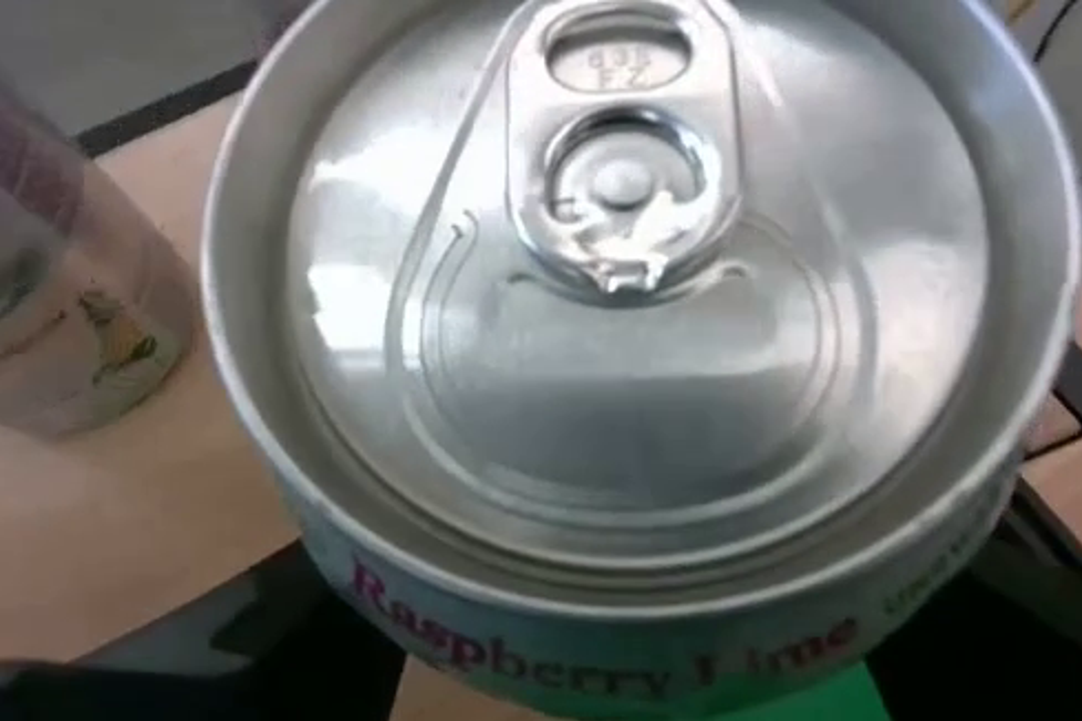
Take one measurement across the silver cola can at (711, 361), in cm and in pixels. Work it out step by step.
Actual size ≈ 6.9 cm
Opposite edges: (220, 361), (1056, 361)
Apparent size = 1056 − 220 = 836 px
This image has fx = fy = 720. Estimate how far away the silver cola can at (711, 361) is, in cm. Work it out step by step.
Distance from the camera = focal length × actual size ÷ apparent size = 720 × 6.9 ÷ 836 = 5.9 cm
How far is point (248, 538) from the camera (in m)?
0.161
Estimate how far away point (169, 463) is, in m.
0.167
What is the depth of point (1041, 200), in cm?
6.2
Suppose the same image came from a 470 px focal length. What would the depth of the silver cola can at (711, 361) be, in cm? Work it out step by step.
Distance from the camera = focal length × actual size ÷ apparent size = 470 × 6.9 ÷ 836 = 3.9 cm
